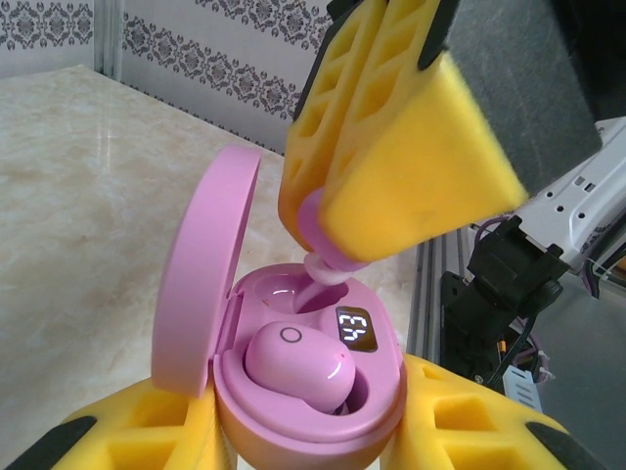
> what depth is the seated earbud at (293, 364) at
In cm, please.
It's about 6.9 cm away.
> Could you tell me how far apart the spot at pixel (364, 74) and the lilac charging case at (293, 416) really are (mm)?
Roughly 71 mm in a straight line.
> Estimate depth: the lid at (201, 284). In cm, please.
Roughly 5.7 cm.
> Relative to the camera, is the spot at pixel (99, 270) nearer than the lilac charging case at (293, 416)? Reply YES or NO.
NO
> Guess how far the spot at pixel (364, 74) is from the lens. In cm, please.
Around 8.5 cm.
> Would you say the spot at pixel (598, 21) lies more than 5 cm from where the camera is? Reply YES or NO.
YES
